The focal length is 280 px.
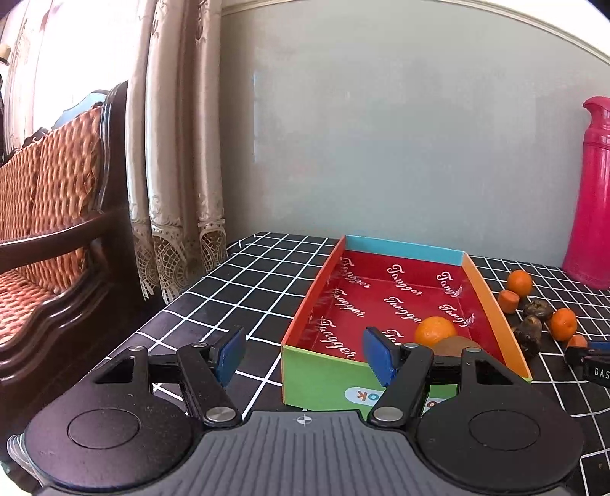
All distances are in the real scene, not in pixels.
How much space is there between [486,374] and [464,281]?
0.896 feet

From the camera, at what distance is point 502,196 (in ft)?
1.484

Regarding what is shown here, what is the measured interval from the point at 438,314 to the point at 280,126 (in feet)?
1.507

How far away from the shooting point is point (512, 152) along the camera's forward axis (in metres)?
0.415

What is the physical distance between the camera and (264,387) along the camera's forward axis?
0.205 m

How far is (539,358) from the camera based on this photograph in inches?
8.30

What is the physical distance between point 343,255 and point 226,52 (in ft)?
1.740

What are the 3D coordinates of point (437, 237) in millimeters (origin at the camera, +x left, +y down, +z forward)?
(-265, -50, 524)

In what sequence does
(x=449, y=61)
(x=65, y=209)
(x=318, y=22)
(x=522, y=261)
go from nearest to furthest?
(x=449, y=61) → (x=318, y=22) → (x=522, y=261) → (x=65, y=209)

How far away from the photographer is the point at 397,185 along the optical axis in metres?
0.514

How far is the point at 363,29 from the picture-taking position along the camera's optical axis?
411 millimetres

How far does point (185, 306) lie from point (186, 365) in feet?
0.810

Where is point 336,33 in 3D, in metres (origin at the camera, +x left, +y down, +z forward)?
(-0.063, -0.455, 0.429)

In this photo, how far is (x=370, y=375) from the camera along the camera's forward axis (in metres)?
0.151

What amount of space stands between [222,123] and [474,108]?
526 millimetres

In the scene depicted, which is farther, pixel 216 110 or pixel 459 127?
pixel 216 110

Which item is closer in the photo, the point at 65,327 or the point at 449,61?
the point at 449,61

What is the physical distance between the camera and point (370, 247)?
365 millimetres

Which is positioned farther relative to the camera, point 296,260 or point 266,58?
point 266,58

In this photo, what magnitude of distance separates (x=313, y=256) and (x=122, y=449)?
421 mm

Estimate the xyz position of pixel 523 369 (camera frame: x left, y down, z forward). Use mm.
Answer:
(-143, 69, 135)

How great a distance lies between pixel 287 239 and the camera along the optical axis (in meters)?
0.531

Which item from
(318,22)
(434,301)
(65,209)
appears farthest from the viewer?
(65,209)
